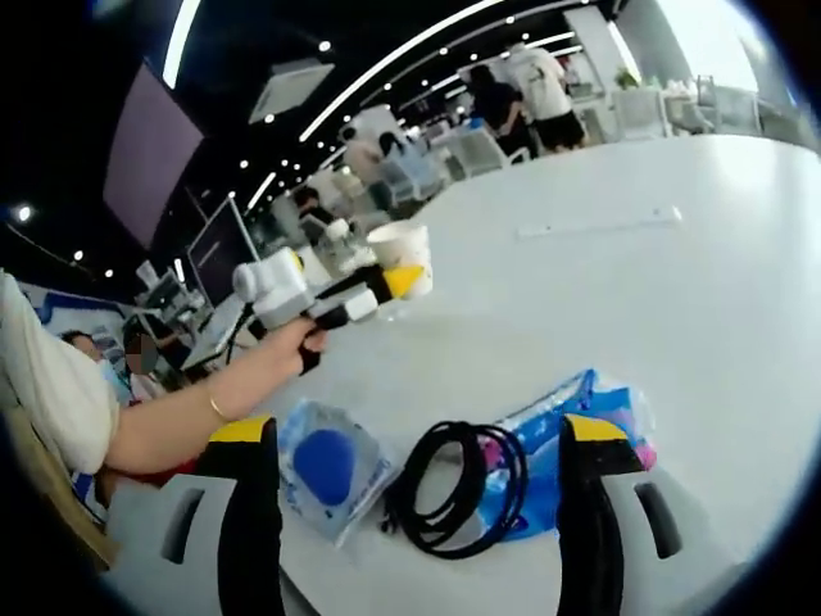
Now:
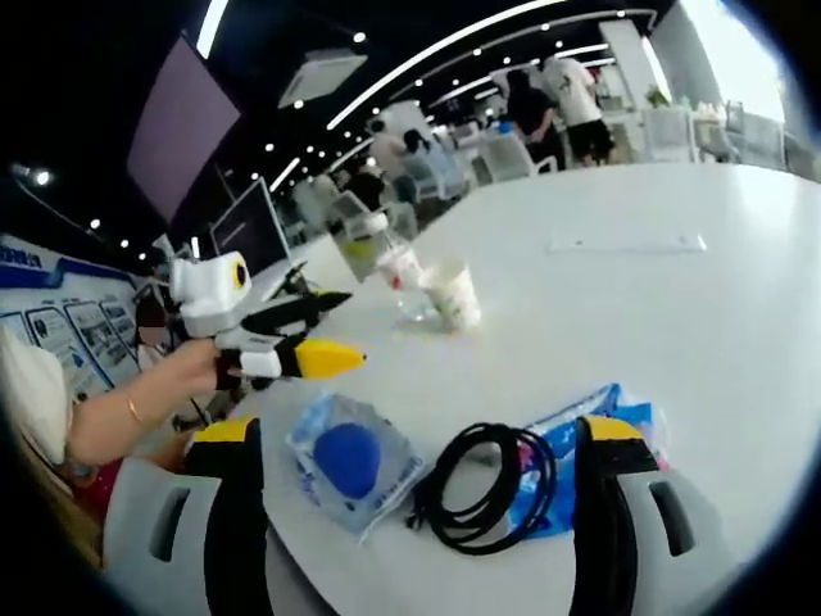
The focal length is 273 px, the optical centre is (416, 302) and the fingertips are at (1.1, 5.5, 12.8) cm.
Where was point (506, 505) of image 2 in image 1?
[473, 506]
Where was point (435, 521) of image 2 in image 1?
[408, 525]
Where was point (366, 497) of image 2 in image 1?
[342, 503]
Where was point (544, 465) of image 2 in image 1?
[514, 462]
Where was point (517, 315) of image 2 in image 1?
[485, 307]
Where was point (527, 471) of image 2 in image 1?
[496, 470]
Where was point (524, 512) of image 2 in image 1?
[496, 513]
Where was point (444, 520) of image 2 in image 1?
[416, 524]
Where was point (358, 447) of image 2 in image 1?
[333, 453]
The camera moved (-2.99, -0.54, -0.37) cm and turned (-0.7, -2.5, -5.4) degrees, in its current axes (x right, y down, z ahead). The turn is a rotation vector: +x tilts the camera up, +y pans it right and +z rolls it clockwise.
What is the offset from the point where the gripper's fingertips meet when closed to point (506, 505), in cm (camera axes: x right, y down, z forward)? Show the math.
Same point in image 1: (473, 506)
Lens distortion: too large to triangulate
Estimated depth: about 12.7 cm
Right of the camera: about 5.6 cm
Down from the camera: about 12.6 cm
From the fingertips = (right, down, depth) - fingertips = (5.6, 12.6, 12.7) - (1.1, 5.5, 12.8) = (4.5, 7.1, -0.1) cm
Is that point where the fingertips would close? no
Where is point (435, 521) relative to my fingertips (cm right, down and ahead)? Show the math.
Same point in image 1: (408, 525)
Lens distortion: too large to triangulate
Estimated depth: about 15.7 cm
Right of the camera: about 1.5 cm
Down from the camera: about 16.6 cm
From the fingertips = (right, down, depth) - fingertips = (1.5, 16.6, 15.7) - (1.1, 5.5, 12.8) = (0.4, 11.1, 2.9) cm
Is that point where the fingertips would close? no
